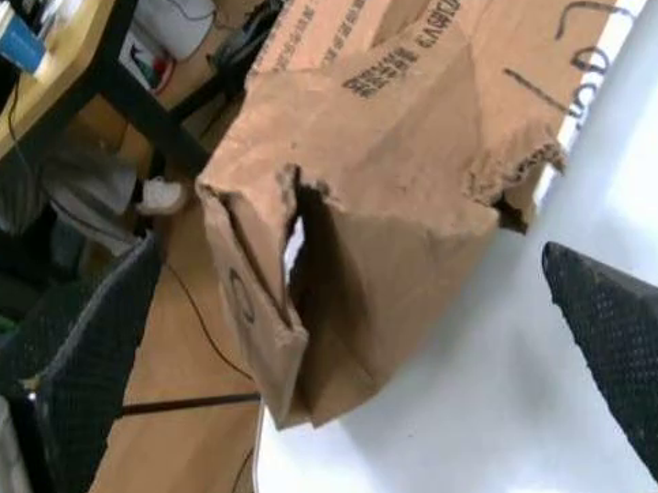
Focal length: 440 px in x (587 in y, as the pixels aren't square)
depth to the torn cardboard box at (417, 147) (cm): 12.0
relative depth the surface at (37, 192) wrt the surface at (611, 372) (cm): 145.3
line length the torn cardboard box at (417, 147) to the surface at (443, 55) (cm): 4.5
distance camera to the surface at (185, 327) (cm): 157.3
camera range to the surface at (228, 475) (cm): 122.8
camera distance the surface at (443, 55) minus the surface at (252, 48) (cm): -156.1
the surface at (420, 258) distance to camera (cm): 10.9
